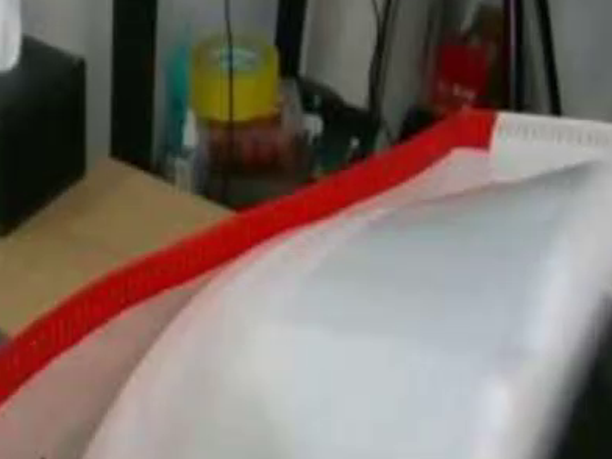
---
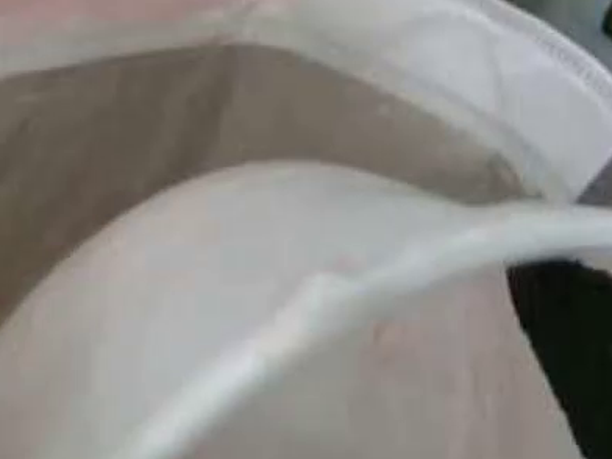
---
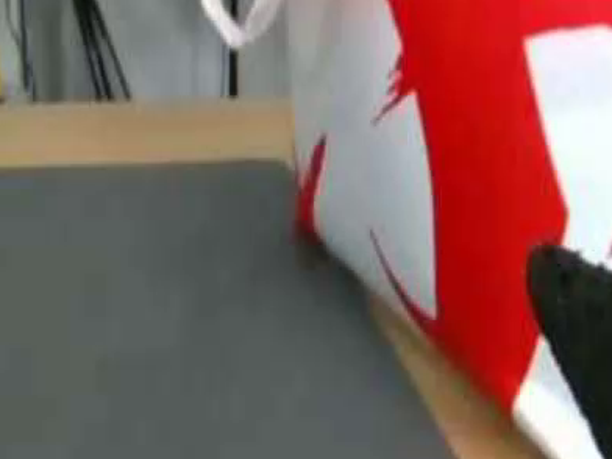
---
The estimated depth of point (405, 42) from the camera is 0.3 m.
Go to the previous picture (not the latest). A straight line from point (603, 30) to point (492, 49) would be 0.7 m long.
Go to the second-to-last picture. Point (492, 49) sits 0.2 m from the camera.
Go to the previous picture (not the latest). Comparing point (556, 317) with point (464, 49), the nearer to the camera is point (556, 317).
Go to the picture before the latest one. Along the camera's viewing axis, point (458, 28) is 0.2 m out.
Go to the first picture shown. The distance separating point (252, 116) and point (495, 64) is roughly 1.8 m.
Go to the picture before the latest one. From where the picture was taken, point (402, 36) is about 0.2 m away.
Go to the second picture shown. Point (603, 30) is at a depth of 0.8 m.
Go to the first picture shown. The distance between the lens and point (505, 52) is 2.6 m.
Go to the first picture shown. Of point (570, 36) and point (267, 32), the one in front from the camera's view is point (267, 32).
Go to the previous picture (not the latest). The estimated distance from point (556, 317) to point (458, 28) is 0.1 m.
